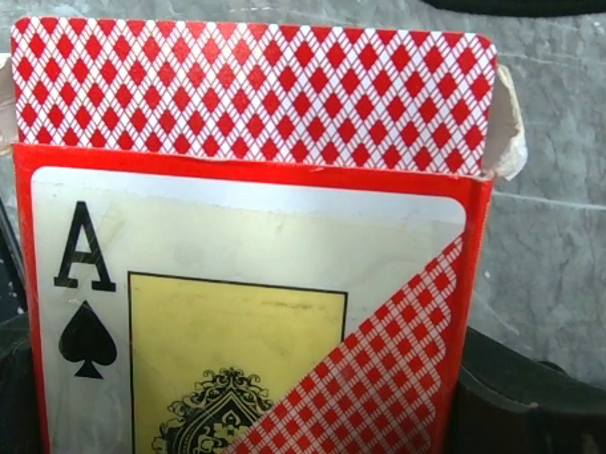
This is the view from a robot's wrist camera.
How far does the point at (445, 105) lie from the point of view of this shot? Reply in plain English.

The camera is separated from the point at (445, 105) by 7.2 cm.

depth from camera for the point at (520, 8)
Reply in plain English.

The range from the camera to the point at (520, 8) is 29.9 cm.

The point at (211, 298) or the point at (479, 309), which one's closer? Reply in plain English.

Between the point at (211, 298) and the point at (479, 309), the nearer to the camera turns out to be the point at (211, 298).

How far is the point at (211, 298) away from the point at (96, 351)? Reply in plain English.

From the point at (211, 298) to the point at (96, 351) it is 2.0 cm.

